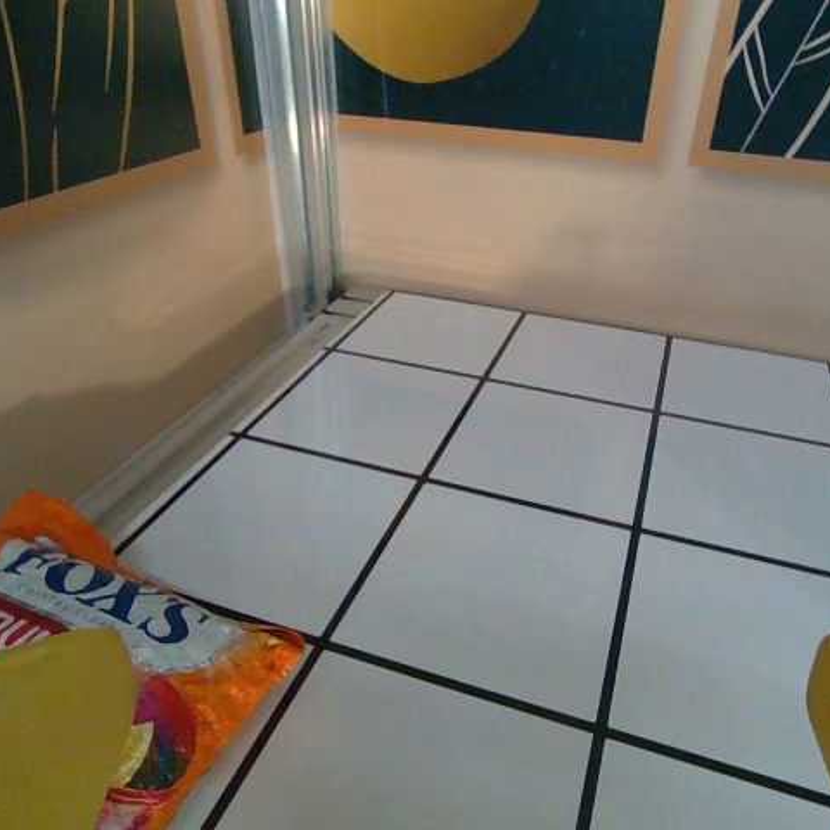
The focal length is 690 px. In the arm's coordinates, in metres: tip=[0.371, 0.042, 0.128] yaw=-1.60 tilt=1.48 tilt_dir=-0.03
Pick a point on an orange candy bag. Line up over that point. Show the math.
Orange candy bag: at (45, 578)
Where the gripper would land: below the image
Gap right in the image: about -0.131 m
Gap up in the image: about 0.095 m
Image right, in the arm's axes = (cos(yaw), sin(yaw)) = (cos(-1.60), sin(-1.60)) = (-0.029, -1.000)
Image up, in the arm's axes = (-sin(yaw), cos(yaw)) = (1.000, -0.029)
Move = gap right * image right + gap up * image up = -0.131 * (-0.029, -1.000) + 0.095 * (1.000, -0.029) = (0.099, 0.128) m
Target = tip + move = (0.371, 0.042) + (0.099, 0.128) = (0.470, 0.170) m
Distance to move = sqrt(0.099^2 + 0.128^2) = 0.162 m
Already lined up (within 0.02 m)? 0.162 >= 0.02, so no
